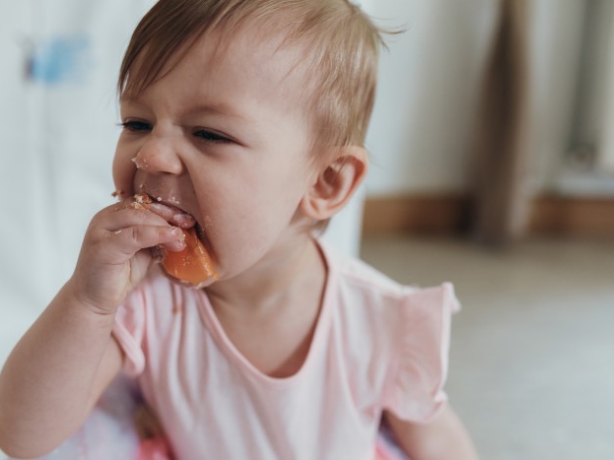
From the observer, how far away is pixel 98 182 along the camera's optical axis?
3.07 feet

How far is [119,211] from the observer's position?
488 mm

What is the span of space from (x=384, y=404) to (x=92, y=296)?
303mm

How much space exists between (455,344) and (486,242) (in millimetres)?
656

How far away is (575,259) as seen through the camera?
5.56ft

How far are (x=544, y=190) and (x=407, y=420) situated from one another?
1415 millimetres

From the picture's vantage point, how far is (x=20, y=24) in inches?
34.4

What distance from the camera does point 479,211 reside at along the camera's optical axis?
1.78 metres

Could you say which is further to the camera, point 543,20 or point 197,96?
point 543,20

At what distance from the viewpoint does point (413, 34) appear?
1651 millimetres

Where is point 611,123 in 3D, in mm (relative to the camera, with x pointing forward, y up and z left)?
(1758, 268, -768)

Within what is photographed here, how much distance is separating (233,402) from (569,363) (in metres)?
0.71

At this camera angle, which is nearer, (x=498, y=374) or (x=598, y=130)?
(x=498, y=374)

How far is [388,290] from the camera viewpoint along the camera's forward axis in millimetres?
681

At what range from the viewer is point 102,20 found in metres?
0.89

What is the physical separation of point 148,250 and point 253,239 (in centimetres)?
8

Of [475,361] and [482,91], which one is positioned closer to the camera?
[475,361]

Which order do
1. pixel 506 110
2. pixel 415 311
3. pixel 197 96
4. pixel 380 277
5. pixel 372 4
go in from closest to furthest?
1. pixel 197 96
2. pixel 415 311
3. pixel 380 277
4. pixel 372 4
5. pixel 506 110

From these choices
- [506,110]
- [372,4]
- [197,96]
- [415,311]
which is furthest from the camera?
[506,110]

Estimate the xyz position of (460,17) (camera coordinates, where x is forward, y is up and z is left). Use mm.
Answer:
(1697, 520, -375)

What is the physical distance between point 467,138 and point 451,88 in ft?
0.48

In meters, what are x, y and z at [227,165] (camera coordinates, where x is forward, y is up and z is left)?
(0.51, 0.05, 0.06)

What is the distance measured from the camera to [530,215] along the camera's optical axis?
1.94 m
